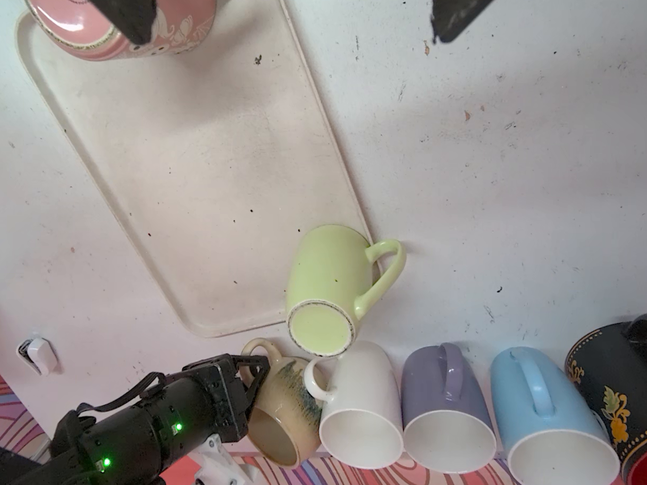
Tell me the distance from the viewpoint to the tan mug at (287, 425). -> Somewhere near 0.379 m.
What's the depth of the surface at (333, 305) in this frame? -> Depth: 0.291 m.
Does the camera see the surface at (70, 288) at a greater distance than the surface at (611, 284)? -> yes
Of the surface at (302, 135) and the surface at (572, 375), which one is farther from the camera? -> I think the surface at (572, 375).
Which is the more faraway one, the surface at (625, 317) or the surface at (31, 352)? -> the surface at (31, 352)
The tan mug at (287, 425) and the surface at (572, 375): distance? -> My estimate is 0.295 m.
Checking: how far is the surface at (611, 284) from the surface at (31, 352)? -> That's roughly 0.743 m.
